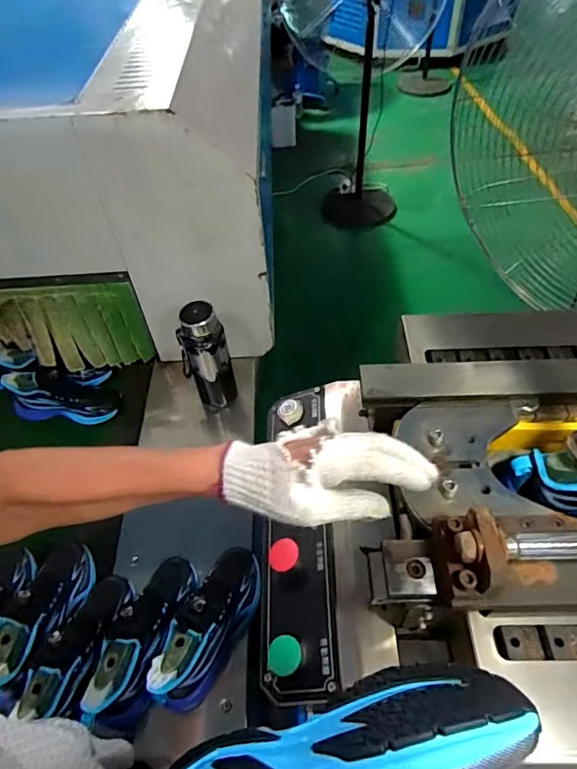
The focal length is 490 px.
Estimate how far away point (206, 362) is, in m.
0.959
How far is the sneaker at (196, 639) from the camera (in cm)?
72.8
